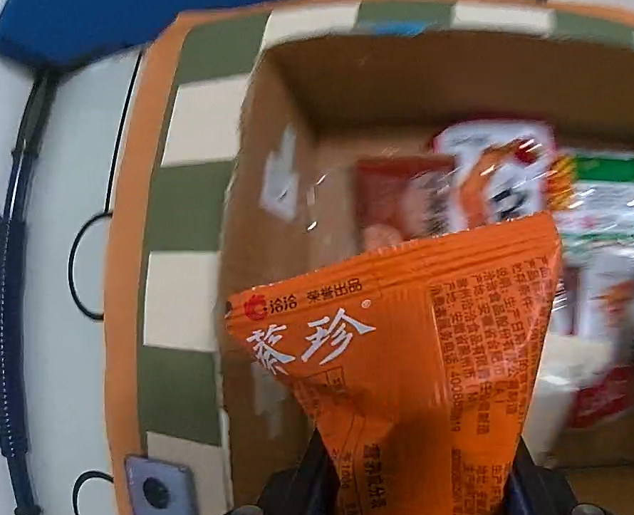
farther of the surface at (102, 105) and the surface at (357, 266) = the surface at (102, 105)
distant one of the surface at (485, 93), the surface at (58, 502) = the surface at (58, 502)
the surface at (205, 303) z-depth = 32.6 cm
